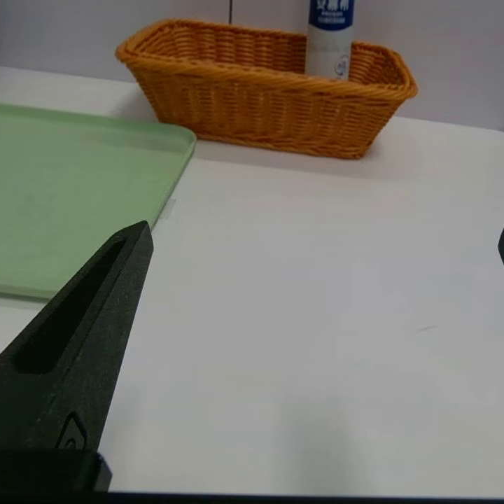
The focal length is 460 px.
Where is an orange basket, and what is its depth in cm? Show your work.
Location: (227, 86)
Edges: (130, 69), (397, 107)
Span in the image = sqrt((397 - 130)**2 + (107 - 69)**2) = 270 px
True span ~ 25.4 cm
Depth = focal length * true span / span in the image = 460 * 25.4 / 270 = 43.3 cm
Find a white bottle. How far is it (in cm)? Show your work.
Location: (329, 32)
Edges: (307, 37), (352, 40)
Span in the image = sqrt((352 - 307)**2 + (40 - 37)**2) = 45 px
True span ~ 4.8 cm
Depth = focal length * true span / span in the image = 460 * 4.8 / 45 = 49.1 cm
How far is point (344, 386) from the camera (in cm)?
25.0
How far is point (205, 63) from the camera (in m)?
0.41
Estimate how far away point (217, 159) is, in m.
0.46
